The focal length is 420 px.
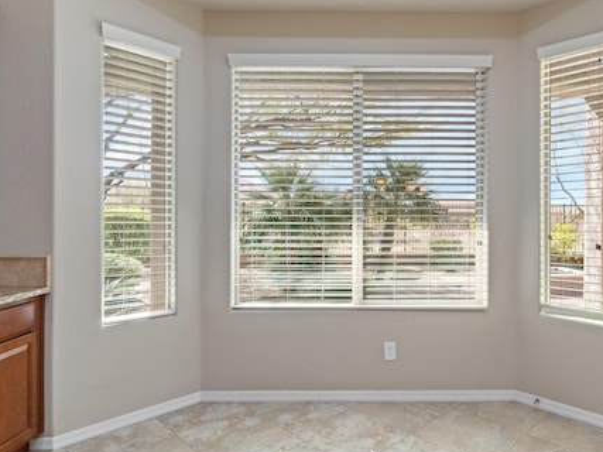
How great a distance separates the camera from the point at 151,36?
2712 mm

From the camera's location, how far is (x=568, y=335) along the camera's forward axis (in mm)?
2467

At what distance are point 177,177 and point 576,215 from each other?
2.55m

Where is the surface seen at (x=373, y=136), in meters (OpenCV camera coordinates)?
(0.50, -0.61, 2.80)

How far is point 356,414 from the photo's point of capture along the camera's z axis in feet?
8.76

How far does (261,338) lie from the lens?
9.67 ft

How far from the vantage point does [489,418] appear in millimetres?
2523

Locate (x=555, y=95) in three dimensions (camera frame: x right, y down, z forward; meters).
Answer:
(1.63, -0.84, 2.48)

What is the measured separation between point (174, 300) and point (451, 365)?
189 centimetres

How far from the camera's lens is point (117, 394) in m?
2.70

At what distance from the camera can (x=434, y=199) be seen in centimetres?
278

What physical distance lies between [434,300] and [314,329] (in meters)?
0.84

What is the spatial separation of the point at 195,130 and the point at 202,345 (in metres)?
1.45

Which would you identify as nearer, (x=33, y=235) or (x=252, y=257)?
(x=33, y=235)

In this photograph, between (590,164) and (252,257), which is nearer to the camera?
(590,164)

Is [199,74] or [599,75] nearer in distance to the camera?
[599,75]

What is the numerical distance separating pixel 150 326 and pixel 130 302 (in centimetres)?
19

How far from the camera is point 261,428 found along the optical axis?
257 centimetres

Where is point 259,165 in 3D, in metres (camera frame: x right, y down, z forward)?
(-0.27, -0.41, 2.91)

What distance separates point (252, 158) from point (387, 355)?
162 cm

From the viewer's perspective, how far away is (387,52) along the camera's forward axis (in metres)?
2.73
